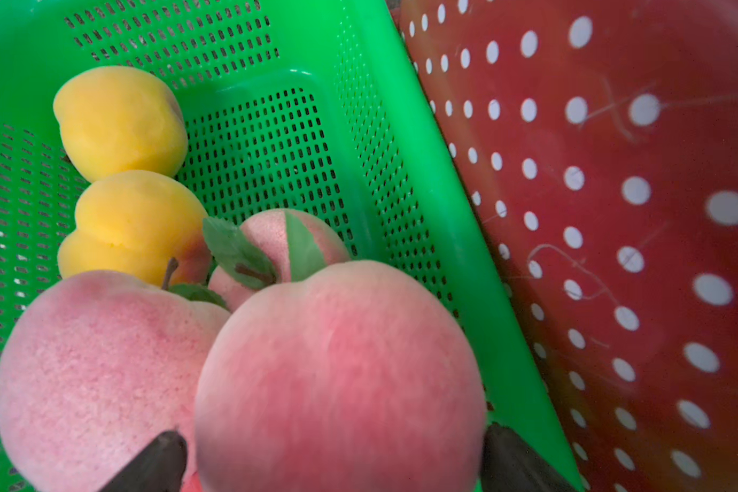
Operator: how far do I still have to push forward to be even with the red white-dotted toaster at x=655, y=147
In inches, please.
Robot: 0.6 inches.
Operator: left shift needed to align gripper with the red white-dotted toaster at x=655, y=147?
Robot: Nope.
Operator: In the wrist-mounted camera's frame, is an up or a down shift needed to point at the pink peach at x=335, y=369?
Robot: Up.
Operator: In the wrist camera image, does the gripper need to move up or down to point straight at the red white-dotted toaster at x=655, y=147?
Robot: Up.
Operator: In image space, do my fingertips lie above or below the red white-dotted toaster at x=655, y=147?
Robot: Below.
